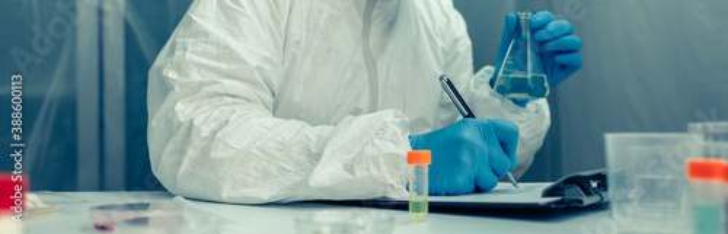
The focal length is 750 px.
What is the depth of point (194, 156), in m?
0.770
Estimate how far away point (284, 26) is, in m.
0.963
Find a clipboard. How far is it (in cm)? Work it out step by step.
Location: (514, 198)
Opposite edges: (313, 201), (604, 189)
Span in the image = √((604 - 313)² + (201 - 189)²) = 291 px
Physical span ≈ 26.4 cm
Depth = focal length · physical span / span in the image = 750 · 26.4 / 291 = 68.0 cm
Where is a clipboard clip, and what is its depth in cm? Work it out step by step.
Location: (580, 189)
Opposite edges: (542, 195), (606, 185)
Span in the image = √((606 - 542)² + (195 - 185)²) = 65 px
Physical span ≈ 5.9 cm
Depth = focal length · physical span / span in the image = 750 · 5.9 / 65 = 68.1 cm
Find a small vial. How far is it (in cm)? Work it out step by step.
Location: (418, 183)
Opposite edges: (417, 220), (418, 150)
Span in the image = √((418 - 417)² + (220 - 150)²) = 70 px
Physical span ≈ 6.0 cm
Depth = focal length · physical span / span in the image = 750 · 6.0 / 70 = 64.3 cm
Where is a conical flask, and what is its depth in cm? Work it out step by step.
Location: (521, 66)
Opposite edges: (521, 99), (523, 12)
Span in the image = √((523 - 521)² + (99 - 12)²) = 87 px
Physical span ≈ 10.4 cm
Depth = focal length · physical span / span in the image = 750 · 10.4 / 87 = 89.7 cm
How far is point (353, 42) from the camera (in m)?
1.018
